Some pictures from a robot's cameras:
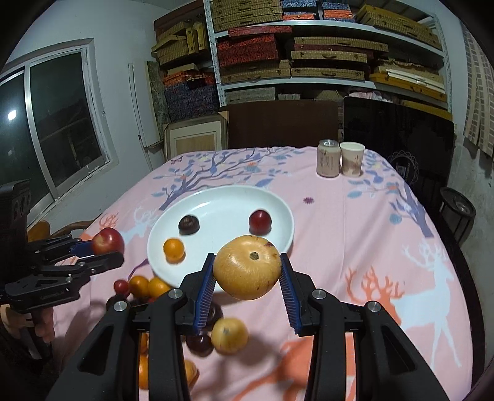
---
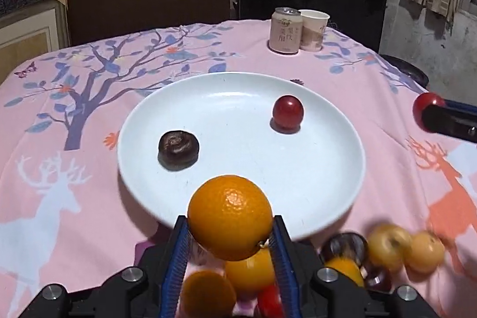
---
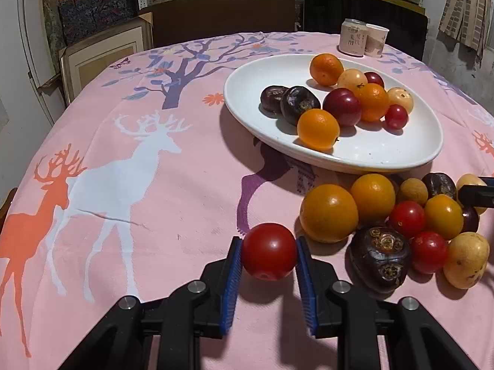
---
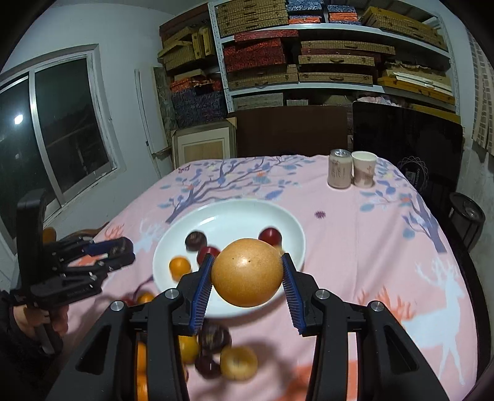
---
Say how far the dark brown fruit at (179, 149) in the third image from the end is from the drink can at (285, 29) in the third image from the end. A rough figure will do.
~0.37 meters
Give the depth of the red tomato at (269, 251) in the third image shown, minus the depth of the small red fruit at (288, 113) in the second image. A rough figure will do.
-0.20 meters
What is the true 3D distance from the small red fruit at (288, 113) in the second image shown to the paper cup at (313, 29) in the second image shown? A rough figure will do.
~0.32 meters
